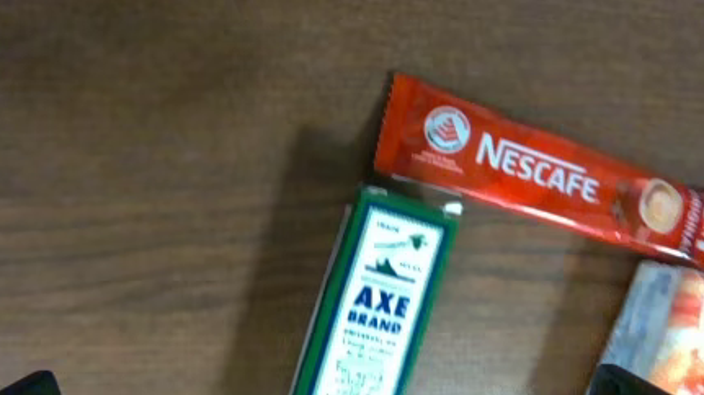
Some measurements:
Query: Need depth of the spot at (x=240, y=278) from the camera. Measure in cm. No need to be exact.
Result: 17 cm
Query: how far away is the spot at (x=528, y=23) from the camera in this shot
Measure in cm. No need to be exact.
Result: 19 cm
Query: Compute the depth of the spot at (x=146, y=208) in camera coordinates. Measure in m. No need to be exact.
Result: 0.16 m
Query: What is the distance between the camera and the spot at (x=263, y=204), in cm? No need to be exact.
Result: 17 cm
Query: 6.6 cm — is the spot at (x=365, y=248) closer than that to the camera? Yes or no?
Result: No
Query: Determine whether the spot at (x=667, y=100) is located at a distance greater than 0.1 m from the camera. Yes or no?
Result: Yes
